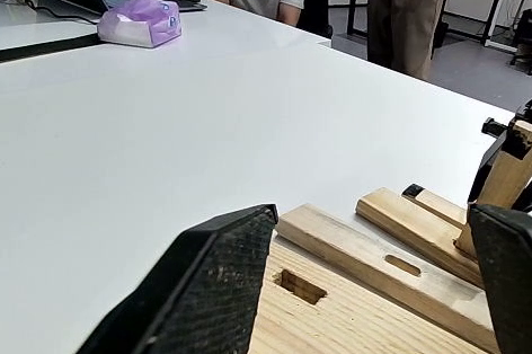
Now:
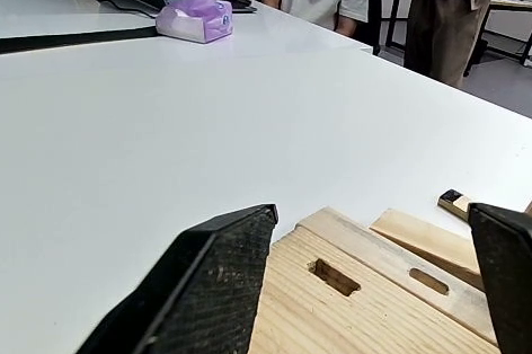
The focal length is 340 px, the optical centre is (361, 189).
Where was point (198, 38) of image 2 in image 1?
[145, 43]
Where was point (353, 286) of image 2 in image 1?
[320, 294]
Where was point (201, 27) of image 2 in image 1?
[147, 31]
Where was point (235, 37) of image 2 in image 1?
[184, 39]
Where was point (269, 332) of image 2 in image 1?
hidden
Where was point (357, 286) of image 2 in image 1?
[324, 293]
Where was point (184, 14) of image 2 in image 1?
[127, 18]
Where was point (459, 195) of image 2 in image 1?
[420, 189]
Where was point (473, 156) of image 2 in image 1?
[435, 146]
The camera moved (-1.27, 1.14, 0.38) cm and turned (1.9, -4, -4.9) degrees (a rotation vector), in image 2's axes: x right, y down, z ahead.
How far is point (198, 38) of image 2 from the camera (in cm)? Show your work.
In image 1: (145, 43)
Lens distortion: small
Corrected for the turn = (145, 43) rotated by (-1.9, 4, 4.9) degrees = (191, 46)
Parallax in y = 46 − 38 = 8 px, too small to triangulate
Estimated depth ≈ 63.9 cm
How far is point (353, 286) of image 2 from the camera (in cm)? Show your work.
In image 1: (320, 294)
Lens distortion: small
Corrected for the turn = (320, 294) rotated by (-1.9, 4, 4.9) degrees = (334, 303)
Parallax in x = 334 − 353 = -19 px
Pixels from centre = 334 − 361 = -27 px
Depth = (focal length × move right − pixels from centre × move ahead) ÷ parallax = (340 × (-1.27) − (-27) × 0.38) ÷ (-19) = (-431.8 − (-10.26)) ÷ (-19) = -421.54 ÷ (-19) = 22.2 cm
